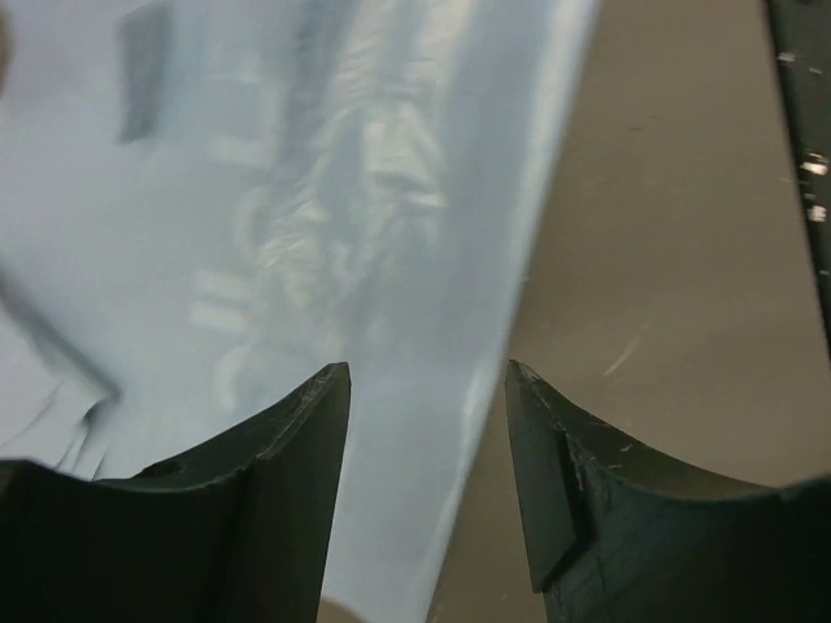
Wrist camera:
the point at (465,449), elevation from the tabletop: 0.0 cm.
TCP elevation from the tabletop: 7.2 cm.
